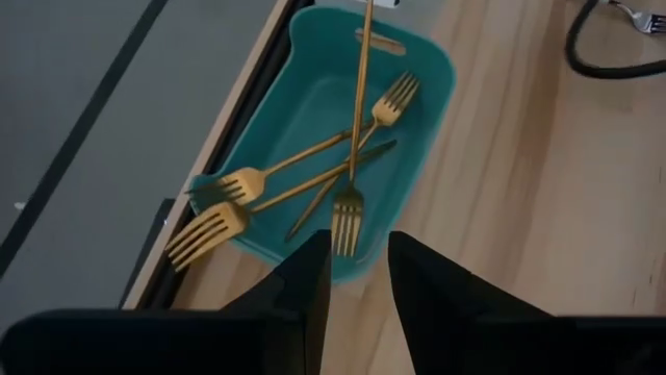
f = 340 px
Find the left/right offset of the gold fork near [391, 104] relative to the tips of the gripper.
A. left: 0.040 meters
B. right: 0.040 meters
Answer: B.
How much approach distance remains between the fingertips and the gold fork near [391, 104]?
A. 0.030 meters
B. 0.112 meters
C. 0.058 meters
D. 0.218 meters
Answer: D.
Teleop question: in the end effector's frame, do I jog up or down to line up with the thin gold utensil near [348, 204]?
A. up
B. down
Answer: B.
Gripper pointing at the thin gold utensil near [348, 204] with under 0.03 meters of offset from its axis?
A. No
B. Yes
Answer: A.
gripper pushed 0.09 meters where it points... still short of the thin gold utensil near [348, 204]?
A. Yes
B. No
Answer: A.
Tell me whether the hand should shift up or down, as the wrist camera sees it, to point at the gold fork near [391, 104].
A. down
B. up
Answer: B.
